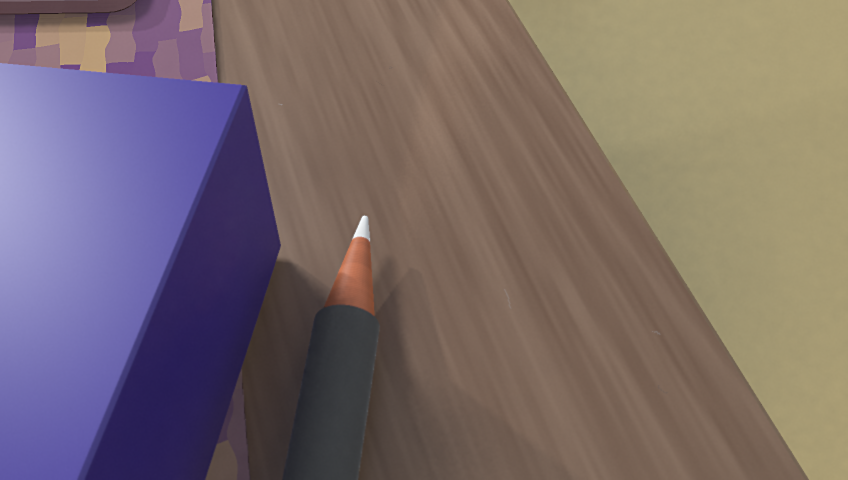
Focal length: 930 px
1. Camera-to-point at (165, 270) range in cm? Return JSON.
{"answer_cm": 17.8}
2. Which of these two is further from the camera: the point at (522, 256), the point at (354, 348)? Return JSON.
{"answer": "point at (522, 256)"}
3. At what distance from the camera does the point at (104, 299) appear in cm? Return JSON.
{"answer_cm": 17.3}
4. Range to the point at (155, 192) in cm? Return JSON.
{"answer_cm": 19.1}
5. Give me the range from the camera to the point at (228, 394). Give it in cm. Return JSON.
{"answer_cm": 22.4}
